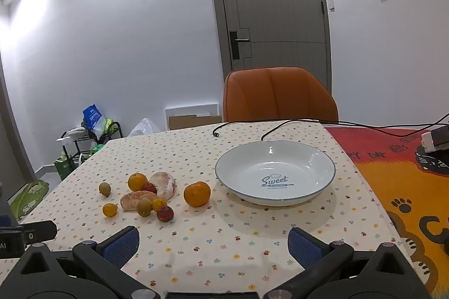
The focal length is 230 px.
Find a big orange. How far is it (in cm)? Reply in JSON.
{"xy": [198, 192], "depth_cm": 35.8}
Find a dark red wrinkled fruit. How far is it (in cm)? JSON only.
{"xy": [164, 213], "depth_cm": 34.4}
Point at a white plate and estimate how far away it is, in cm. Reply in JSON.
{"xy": [277, 173], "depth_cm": 42.0}
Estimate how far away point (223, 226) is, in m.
0.323
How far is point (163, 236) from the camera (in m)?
0.319
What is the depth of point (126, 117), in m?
1.983
